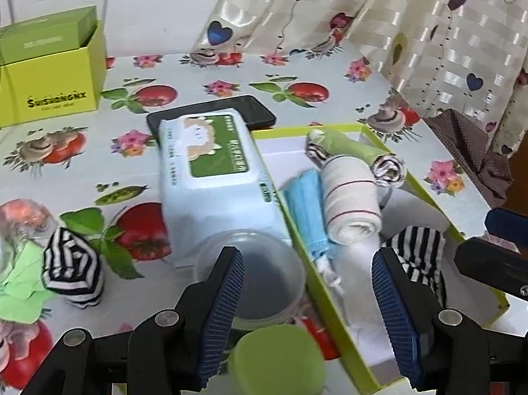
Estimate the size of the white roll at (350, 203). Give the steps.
True size ≈ 7.5 cm
Edge pixels: (343, 155), (356, 242)
Size in pixels = sqrt((356 - 343)^2 + (242 - 155)^2) = 88 px
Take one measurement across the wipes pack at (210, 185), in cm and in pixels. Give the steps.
True size ≈ 8.6 cm
Edge pixels: (162, 196), (267, 173)
Size in pixels = sqrt((267 - 162)^2 + (196 - 173)^2) = 107 px
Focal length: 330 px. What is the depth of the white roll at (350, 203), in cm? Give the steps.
Depth = focal length * true size / size in pixels = 330 * 7.5 / 88 = 28.1 cm
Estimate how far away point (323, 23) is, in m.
0.57
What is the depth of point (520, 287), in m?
0.11
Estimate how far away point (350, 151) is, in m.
0.32
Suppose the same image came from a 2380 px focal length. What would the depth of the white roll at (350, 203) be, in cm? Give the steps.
Depth = focal length * true size / size in pixels = 2380 * 7.5 / 88 = 202.8 cm
